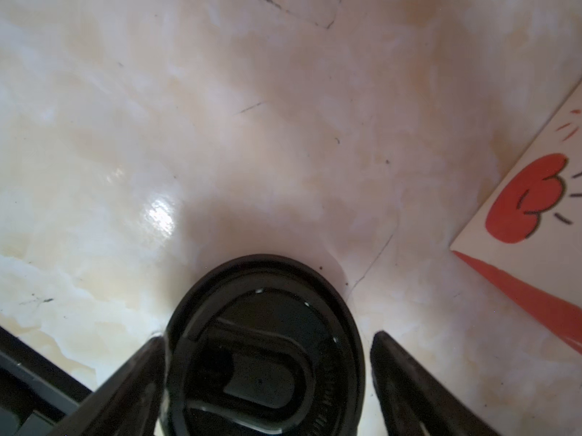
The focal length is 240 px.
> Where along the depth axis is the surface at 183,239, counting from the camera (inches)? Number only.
4.4
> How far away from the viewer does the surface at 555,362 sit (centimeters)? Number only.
18.3
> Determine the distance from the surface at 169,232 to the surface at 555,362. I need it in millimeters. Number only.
256
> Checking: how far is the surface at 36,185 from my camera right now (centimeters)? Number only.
9.4
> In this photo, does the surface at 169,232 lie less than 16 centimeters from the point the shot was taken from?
yes
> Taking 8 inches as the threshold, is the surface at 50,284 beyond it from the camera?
no
